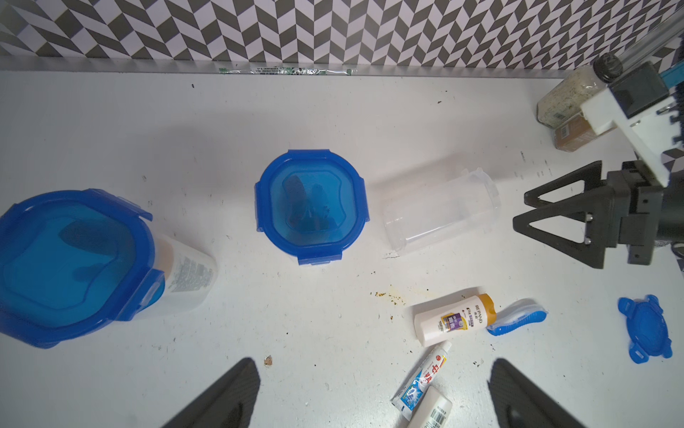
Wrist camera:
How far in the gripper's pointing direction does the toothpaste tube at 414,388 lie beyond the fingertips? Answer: About 5.0in
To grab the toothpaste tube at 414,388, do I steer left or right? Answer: Right
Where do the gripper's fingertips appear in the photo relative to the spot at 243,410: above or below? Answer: Above
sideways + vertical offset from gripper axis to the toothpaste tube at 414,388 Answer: Right by 2.6in and down by 8.8in
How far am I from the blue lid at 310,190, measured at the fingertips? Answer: About 5.4in
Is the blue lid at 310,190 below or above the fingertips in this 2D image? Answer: Above
